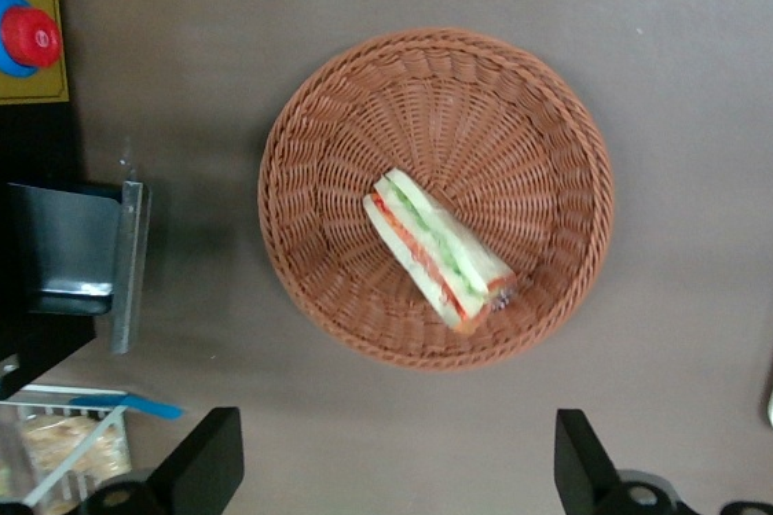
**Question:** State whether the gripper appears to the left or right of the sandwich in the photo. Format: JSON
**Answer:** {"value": "left"}

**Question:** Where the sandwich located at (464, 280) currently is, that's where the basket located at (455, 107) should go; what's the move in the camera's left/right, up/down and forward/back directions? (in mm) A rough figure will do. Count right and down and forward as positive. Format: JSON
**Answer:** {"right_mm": 5, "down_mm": 142, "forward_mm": -52}

